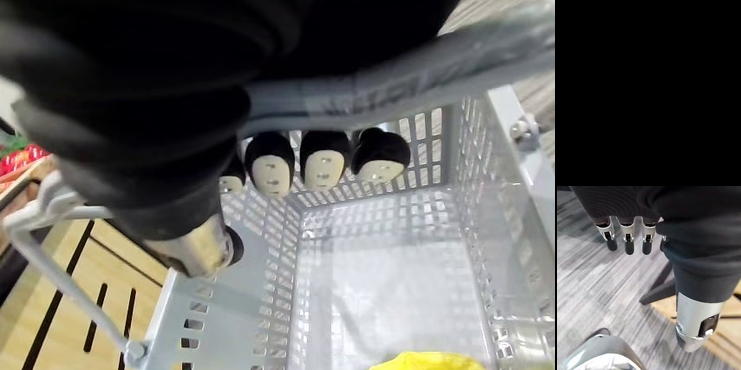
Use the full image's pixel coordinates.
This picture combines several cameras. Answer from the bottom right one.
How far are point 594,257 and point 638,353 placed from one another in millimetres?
519

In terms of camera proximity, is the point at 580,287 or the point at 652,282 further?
the point at 652,282

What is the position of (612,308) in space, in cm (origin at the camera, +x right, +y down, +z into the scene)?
(-17.7, 14.7, 53.7)

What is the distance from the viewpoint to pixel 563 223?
1.980 ft

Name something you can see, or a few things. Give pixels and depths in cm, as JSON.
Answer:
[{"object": "grey striped carpet floor", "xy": [566, 285], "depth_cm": 50.6}]

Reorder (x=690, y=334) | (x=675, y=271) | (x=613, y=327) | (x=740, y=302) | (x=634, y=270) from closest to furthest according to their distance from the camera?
(x=675, y=271) → (x=690, y=334) → (x=740, y=302) → (x=613, y=327) → (x=634, y=270)

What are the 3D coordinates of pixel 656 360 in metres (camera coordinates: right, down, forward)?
(0.032, 0.381, 0.527)

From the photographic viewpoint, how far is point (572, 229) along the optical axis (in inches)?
24.02

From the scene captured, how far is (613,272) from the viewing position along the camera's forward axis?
1.976ft

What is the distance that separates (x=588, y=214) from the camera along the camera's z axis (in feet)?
0.260

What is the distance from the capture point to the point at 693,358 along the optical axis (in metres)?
0.587

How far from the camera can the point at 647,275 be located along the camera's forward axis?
2.175 ft

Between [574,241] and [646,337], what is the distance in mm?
608

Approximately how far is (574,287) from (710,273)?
587mm

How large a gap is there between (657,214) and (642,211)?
0.040 feet

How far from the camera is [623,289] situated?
0.587 m

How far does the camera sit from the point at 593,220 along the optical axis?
94mm
